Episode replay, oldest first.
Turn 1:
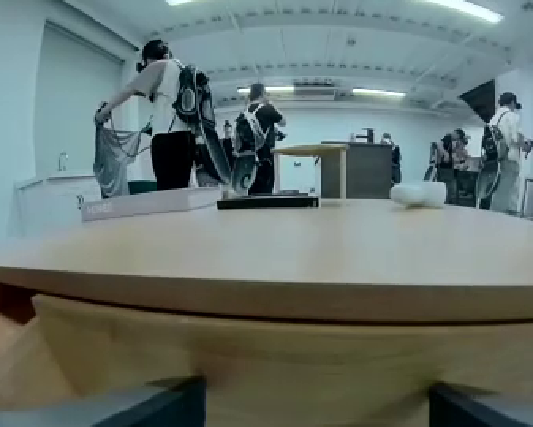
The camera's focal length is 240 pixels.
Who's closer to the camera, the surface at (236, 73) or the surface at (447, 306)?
The surface at (447, 306).
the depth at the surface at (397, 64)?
About 394cm.
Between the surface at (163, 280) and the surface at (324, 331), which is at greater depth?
The surface at (163, 280).
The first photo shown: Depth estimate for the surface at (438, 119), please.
About 494cm.
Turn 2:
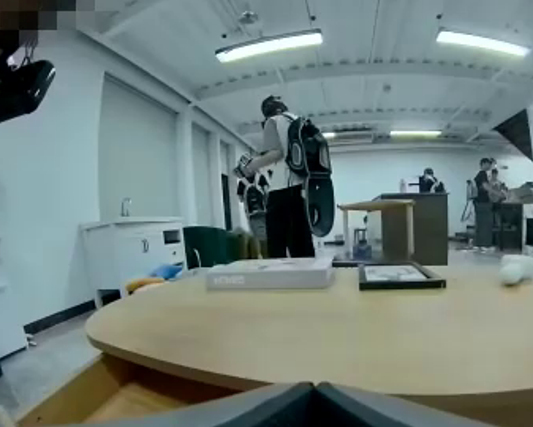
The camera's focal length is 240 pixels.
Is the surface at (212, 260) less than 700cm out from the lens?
Yep.
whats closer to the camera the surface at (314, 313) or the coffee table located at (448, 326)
The coffee table located at (448, 326).
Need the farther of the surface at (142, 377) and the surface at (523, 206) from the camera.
The surface at (523, 206).
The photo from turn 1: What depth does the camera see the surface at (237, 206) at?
About 38cm.
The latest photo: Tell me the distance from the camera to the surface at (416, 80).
About 332cm.
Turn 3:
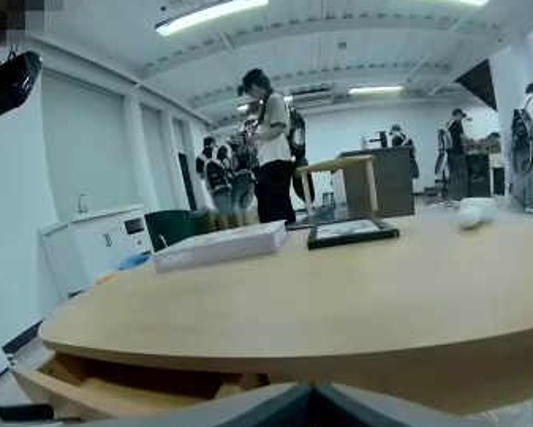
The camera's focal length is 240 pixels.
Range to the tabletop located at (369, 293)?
About 20cm.
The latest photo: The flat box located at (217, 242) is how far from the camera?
About 46cm.
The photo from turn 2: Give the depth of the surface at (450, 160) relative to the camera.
About 446cm.
